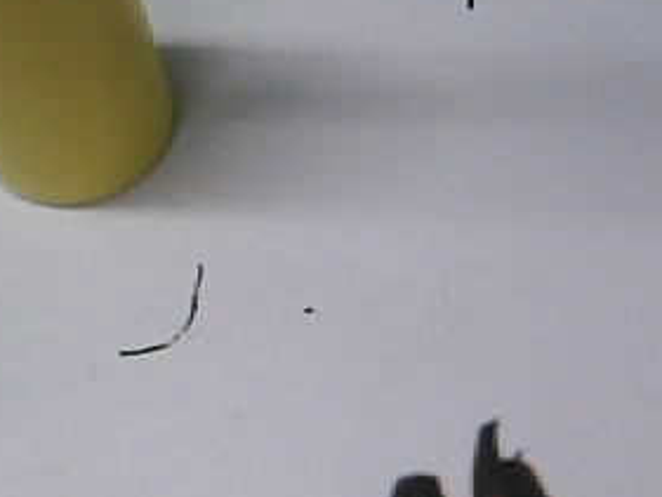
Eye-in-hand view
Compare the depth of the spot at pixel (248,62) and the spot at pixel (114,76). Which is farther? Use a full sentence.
Between the spot at pixel (114,76) and the spot at pixel (248,62), the one that lies farther from the camera is the spot at pixel (248,62).

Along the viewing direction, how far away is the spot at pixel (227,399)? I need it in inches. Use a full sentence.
In camera coordinates, the spot at pixel (227,399) has a depth of 13.5 inches.

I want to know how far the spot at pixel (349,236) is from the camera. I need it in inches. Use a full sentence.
Relative to the camera, the spot at pixel (349,236) sits at a depth of 14.3 inches.

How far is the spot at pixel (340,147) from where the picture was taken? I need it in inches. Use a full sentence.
The spot at pixel (340,147) appears at a camera distance of 14.9 inches.

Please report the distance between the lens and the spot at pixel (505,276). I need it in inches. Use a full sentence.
Along the camera's viewing axis, the spot at pixel (505,276) is 13.9 inches out.

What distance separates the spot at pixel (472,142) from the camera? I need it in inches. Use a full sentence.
Looking through the camera, the spot at pixel (472,142) is about 14.8 inches away.

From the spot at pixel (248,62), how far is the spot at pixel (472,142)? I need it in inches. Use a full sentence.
The segment joining the spot at pixel (248,62) and the spot at pixel (472,142) has a length of 3.2 inches.

